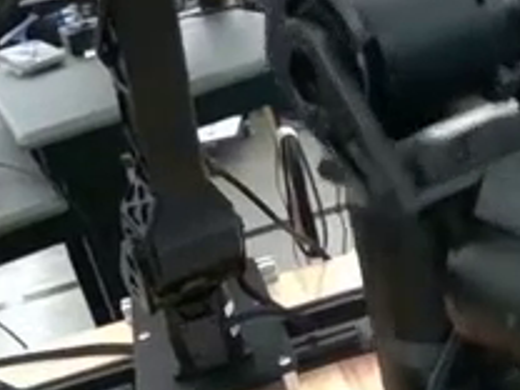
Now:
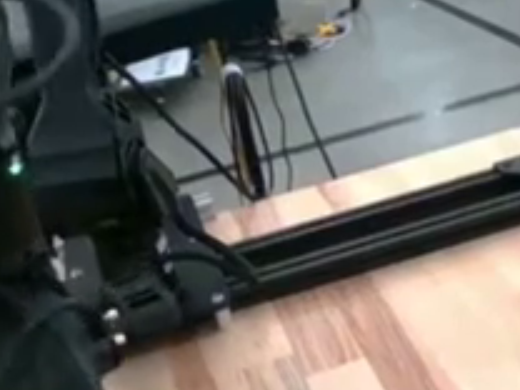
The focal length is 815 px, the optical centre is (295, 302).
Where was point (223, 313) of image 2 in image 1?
[290, 376]
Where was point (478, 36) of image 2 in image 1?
out of view
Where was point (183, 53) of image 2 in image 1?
[237, 116]
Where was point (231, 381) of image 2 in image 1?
out of view
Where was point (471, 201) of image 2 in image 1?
out of view
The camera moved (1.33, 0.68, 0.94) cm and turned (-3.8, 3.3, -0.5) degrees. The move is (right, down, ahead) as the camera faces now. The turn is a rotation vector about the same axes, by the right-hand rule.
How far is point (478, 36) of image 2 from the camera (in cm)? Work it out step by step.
Same point in image 1: out of view, so can't triangulate
Depth by eye ~ 380.4 cm
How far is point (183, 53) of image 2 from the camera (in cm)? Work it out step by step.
Same point in image 1: (237, 116)
Lens distortion: small
Without the rotation = (237, 116) rotated by (3.8, -3.3, 0.5) degrees = (190, 56)
Shift in x = 190 - 183 = 7 px, too small to triangulate
Depth by eye ~ 105.1 cm
